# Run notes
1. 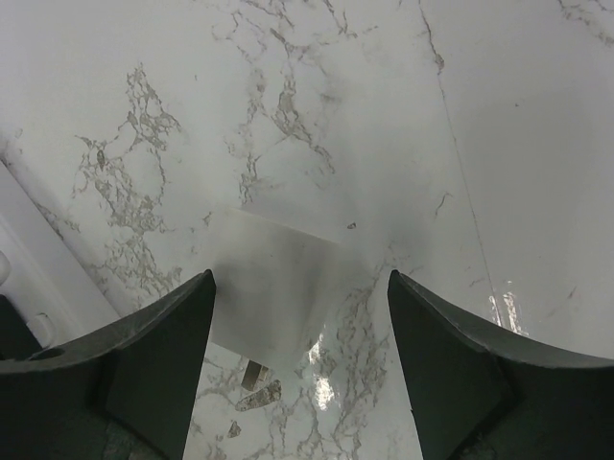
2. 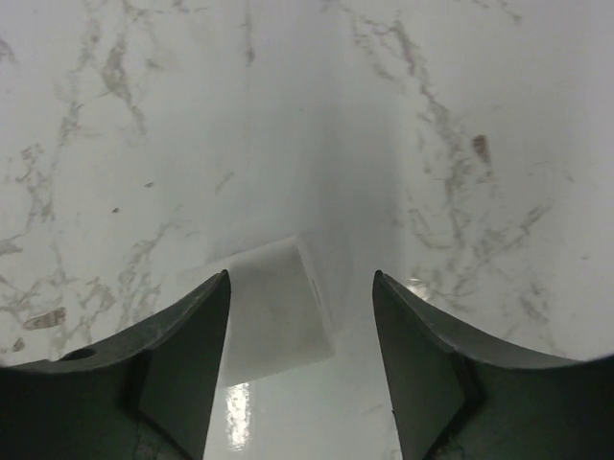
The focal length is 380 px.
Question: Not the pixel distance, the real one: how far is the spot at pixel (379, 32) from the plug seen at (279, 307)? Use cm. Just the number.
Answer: 14.3

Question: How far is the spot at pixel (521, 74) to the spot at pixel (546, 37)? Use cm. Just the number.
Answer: 2.0

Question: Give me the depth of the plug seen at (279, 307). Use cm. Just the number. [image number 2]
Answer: 18.5

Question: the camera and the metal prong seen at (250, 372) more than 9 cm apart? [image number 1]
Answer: yes

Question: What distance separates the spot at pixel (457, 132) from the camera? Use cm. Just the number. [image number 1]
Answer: 16.4

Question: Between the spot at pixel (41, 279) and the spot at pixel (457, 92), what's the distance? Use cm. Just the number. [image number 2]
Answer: 23.3

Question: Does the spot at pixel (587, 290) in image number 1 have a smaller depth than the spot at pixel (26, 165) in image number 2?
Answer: yes

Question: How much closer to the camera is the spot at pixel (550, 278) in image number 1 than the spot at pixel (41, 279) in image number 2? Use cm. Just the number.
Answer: 4.7

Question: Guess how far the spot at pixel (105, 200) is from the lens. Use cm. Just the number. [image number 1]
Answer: 20.7

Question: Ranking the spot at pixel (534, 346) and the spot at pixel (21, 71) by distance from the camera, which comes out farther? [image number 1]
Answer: spot at pixel (21, 71)

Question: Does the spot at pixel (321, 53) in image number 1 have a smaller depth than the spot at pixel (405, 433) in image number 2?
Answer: no

